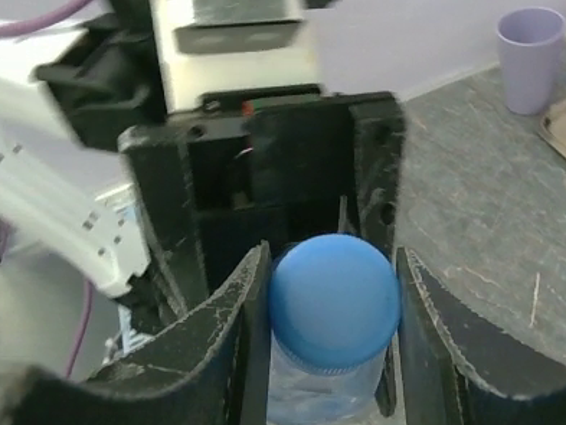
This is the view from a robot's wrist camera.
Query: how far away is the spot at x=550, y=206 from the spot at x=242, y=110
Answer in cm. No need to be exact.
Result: About 55 centimeters
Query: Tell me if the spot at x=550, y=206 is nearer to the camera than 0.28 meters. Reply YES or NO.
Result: NO
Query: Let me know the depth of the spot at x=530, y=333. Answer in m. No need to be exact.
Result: About 0.56 meters
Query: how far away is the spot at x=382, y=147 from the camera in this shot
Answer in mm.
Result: About 216 millimeters
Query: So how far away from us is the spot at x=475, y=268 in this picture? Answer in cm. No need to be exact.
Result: About 63 centimeters
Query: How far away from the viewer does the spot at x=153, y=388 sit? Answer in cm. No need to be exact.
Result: About 7 centimeters
